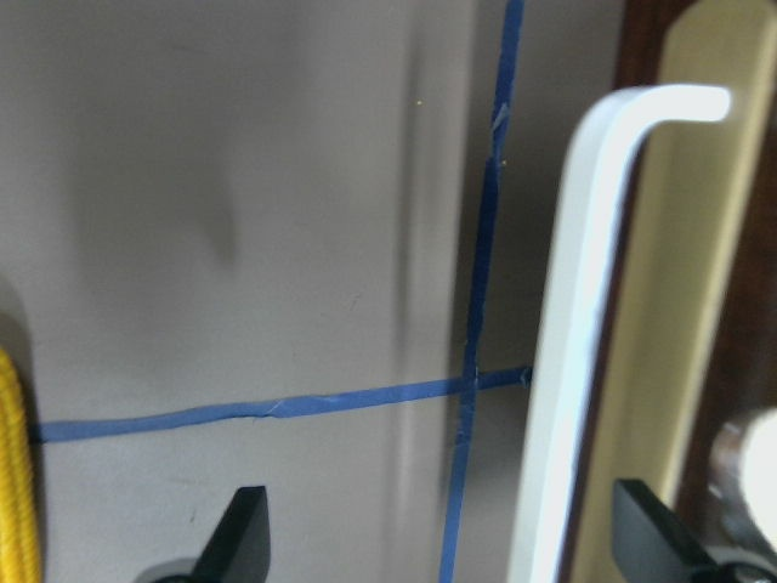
If you want to line up with the corn near column 10, row 487, is it a left or a right move?
=> Left, as far as I can tell.
